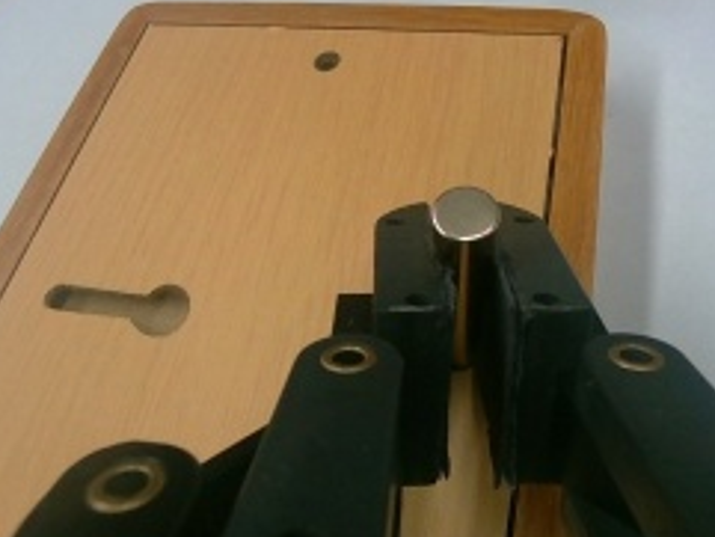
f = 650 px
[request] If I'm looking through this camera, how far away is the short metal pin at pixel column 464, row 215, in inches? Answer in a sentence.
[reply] The distance from the camera to the short metal pin at pixel column 464, row 215 is 3.5 in.
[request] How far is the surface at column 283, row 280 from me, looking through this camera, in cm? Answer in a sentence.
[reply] Relative to the camera, the surface at column 283, row 280 sits at a depth of 11.3 cm.
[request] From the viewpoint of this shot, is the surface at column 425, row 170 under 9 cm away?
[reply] No.
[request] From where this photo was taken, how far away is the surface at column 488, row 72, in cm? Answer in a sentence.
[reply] The surface at column 488, row 72 appears at a camera distance of 13.5 cm.
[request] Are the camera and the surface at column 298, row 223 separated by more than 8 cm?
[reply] Yes.
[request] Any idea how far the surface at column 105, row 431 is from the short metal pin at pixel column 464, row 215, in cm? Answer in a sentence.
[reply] The vector from the surface at column 105, row 431 to the short metal pin at pixel column 464, row 215 has a length of 6.6 cm.
